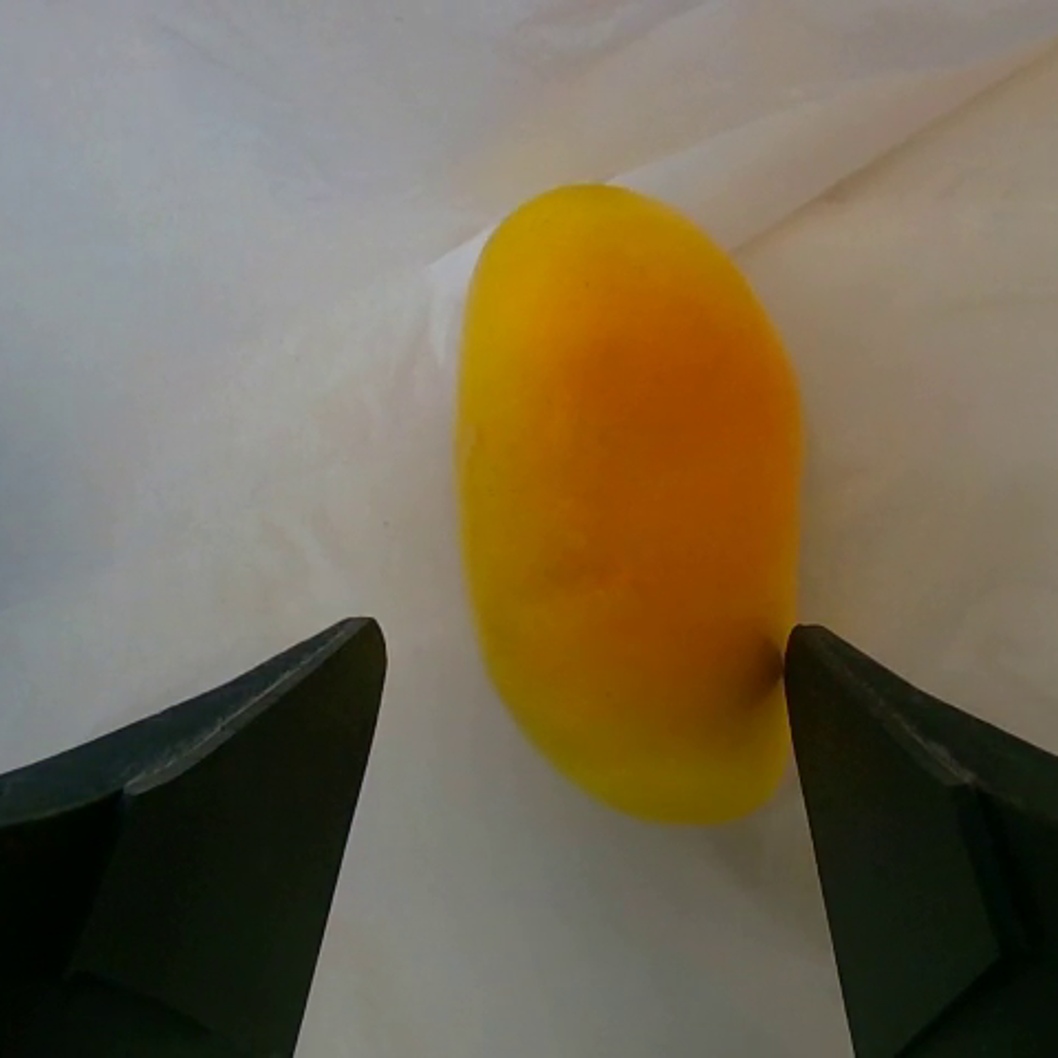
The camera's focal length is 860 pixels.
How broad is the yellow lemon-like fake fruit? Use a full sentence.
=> Width-wise, the yellow lemon-like fake fruit comes in at 0.066 metres.
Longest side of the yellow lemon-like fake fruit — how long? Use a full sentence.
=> The true length of the yellow lemon-like fake fruit, not its pixel size, is 0.120 metres.
